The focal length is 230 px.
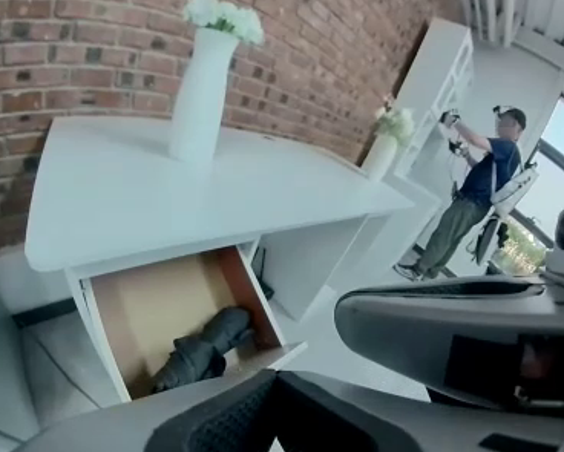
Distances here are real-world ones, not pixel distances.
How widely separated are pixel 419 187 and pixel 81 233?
1.80 metres

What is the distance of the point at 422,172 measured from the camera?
7.562 feet

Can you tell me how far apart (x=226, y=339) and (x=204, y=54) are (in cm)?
49.7

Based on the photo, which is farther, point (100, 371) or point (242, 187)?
point (100, 371)

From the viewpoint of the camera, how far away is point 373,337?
0.09 m

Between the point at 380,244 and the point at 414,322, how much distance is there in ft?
5.99

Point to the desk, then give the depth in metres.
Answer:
[163,190], 0.314 metres

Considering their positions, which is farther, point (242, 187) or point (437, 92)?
point (437, 92)

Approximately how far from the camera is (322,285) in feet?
3.29

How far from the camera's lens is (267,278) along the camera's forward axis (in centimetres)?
122.8

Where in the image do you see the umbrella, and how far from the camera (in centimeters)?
[206,347], 32.8 centimeters

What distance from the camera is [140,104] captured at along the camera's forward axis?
0.61 metres

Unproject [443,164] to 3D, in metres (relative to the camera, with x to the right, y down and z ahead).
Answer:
(1.689, -0.681, 2.168)

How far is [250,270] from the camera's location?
464 mm

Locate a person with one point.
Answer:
[477, 190]

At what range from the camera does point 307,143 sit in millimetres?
1290

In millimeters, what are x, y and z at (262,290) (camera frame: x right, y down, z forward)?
(-101, 340, 1185)

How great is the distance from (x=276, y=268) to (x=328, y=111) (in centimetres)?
91.9

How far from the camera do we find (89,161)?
0.31m

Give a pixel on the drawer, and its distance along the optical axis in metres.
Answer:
(147, 311), 0.385 metres

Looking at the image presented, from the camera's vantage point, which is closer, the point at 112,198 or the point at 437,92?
the point at 112,198
